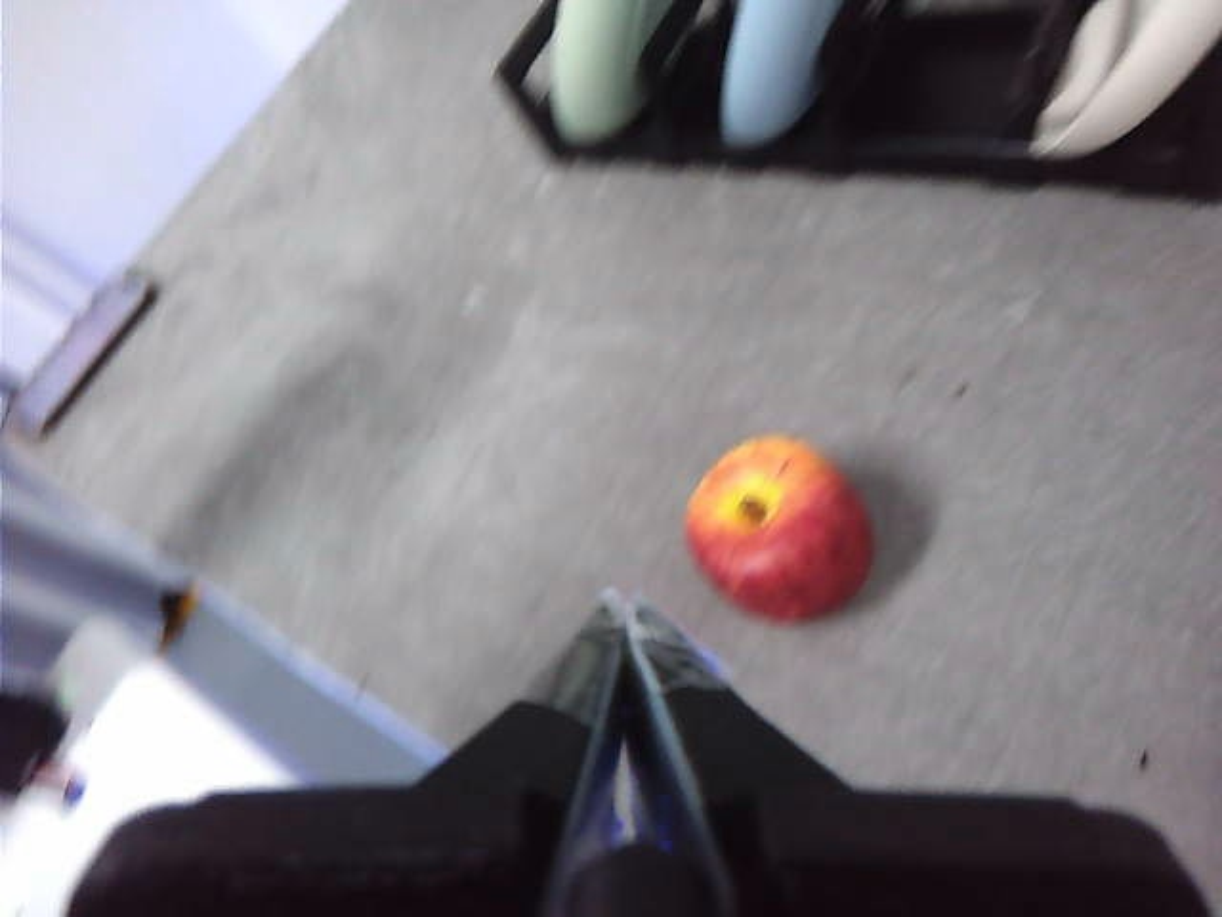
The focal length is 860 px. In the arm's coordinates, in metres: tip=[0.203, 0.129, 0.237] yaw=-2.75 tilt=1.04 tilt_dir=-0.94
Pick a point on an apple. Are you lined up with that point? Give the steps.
Apple: at (781, 526)
Spot straight below the gripper: (868, 882)
Gap right in the image ≈ -0.003 m
Gap up in the image ≈ 0.110 m
Image right, in the arm's axes = (cos(yaw), sin(yaw)) = (cos(-2.75), sin(-2.75)) = (-0.924, -0.382)
Image up, in the arm's axes = (-sin(yaw), cos(yaw)) = (0.382, -0.924)
Move = gap right × image right + gap up × image up = -0.003 × (-0.924, -0.382) + 0.110 × (0.382, -0.924) = (0.045, -0.100) m
Target = tip + move = (0.203, 0.129) + (0.045, -0.100) = (0.248, 0.029) m
Length of the move = √(0.045² + (-0.100)²) = 0.110 m
Lined up (within 0.02 m)? 0.110 ≥ 0.02, so no
